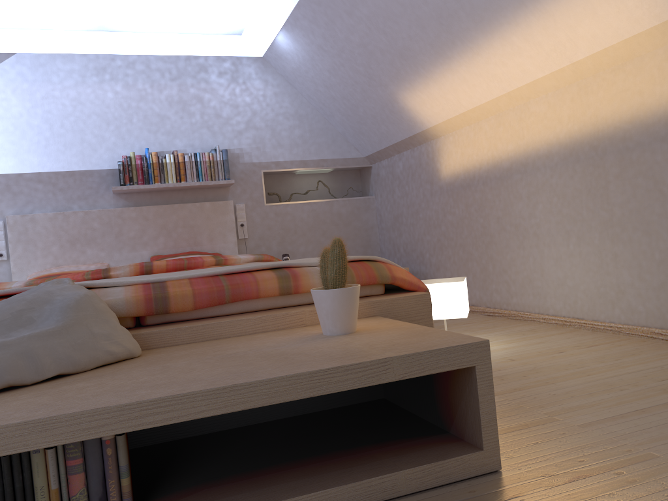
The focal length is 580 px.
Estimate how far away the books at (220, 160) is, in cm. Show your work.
Endpoints: (217, 145), (227, 180)
Physical span ≈ 29.2 cm
Apparent span = √((227 - 217)² + (180 - 145)²) = 36 px
Depth = focal length · physical span / apparent span = 580 · 29.2 / 36 = 470.4 cm
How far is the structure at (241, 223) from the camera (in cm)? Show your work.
Endpoints: (240, 203), (242, 238)
Physical span ≈ 29.2 cm
Apparent span = √((242 - 240)² + (238 - 203)²) = 35 px
Depth = focal length · physical span / apparent span = 580 · 29.2 / 35 = 483.9 cm
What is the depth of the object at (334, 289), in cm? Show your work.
Endpoints: (324, 248), (349, 333)
Physical span ≈ 25.5 cm
Apparent span = √((349 - 324)² + (333 - 248)²) = 89 px
Depth = focal length · physical span / apparent span = 580 · 25.5 / 89 = 166.2 cm
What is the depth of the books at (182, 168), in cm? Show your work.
Endpoints: (177, 150), (182, 182)
Physical span ≈ 25.3 cm
Apparent span = √((182 - 177)² + (182 - 150)²) = 32 px
Depth = focal length · physical span / apparent span = 580 · 25.3 / 32 = 458.6 cm
